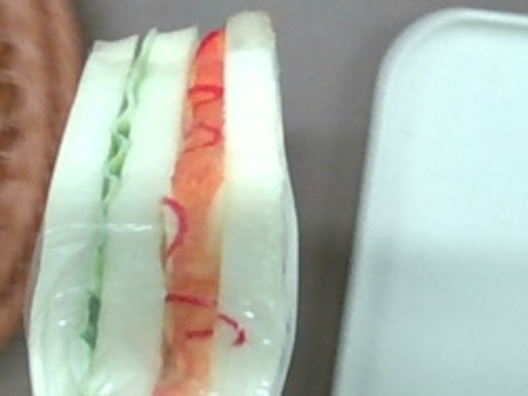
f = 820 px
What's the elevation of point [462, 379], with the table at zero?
about 0.0 centimeters

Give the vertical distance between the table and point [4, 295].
about 5.2 centimeters

